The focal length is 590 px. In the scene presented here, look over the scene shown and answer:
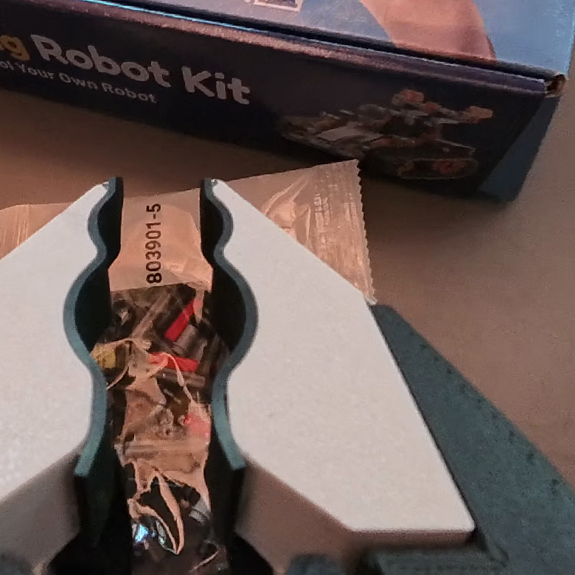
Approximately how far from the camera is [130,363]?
0.178 meters

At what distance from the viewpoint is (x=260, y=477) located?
0.071 m

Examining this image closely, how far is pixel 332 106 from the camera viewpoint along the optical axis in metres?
0.173

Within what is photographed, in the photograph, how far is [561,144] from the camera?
0.709 ft

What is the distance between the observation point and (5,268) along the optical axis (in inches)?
3.70

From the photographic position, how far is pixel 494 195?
209 mm

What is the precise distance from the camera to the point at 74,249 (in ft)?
0.333

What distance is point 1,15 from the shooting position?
166 millimetres
